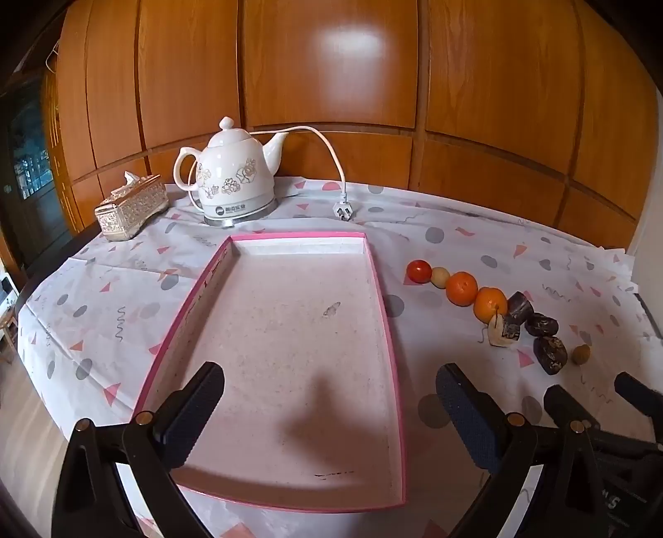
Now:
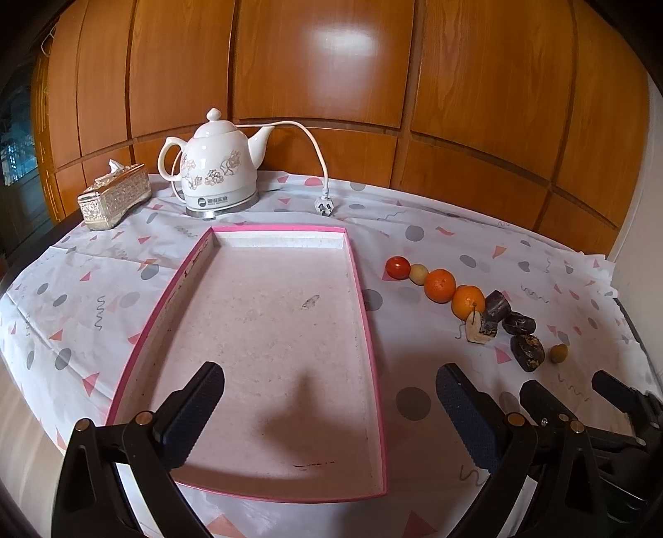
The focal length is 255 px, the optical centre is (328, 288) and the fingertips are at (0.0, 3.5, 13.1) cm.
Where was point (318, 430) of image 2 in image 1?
[339, 440]
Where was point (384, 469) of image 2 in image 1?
[404, 478]
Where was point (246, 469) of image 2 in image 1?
[266, 478]
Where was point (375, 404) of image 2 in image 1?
[396, 412]
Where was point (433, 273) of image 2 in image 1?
[455, 276]
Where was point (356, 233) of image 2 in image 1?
[376, 237]
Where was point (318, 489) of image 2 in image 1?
[337, 499]
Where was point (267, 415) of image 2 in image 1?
[287, 426]
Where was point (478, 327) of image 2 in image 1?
[501, 331]
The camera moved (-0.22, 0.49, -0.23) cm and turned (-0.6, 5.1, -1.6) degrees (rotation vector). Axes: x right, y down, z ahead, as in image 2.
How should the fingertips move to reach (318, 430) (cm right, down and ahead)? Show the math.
Match in image 1: (339, 440)
Lens distortion: too large to triangulate
Depth ≈ 15.9 cm
Right of the camera ≈ -0.7 cm
Down from the camera ≈ 10.0 cm
From the fingertips = (right, down, depth) - fingertips = (-0.7, 10.0, 15.9) - (0.0, 3.5, 13.1) = (-0.7, 6.5, 2.8) cm
Between the fingers? no
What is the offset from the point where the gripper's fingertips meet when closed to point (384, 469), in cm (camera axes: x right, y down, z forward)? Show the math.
Match in image 1: (404, 478)
Lens distortion: too large to triangulate
Depth ≈ 11.4 cm
Right of the camera ≈ 3.1 cm
Down from the camera ≈ 10.2 cm
From the fingertips = (right, down, depth) - fingertips = (3.1, 10.2, 11.4) - (0.0, 3.5, 13.1) = (3.1, 6.7, -1.7) cm
Between the fingers? no
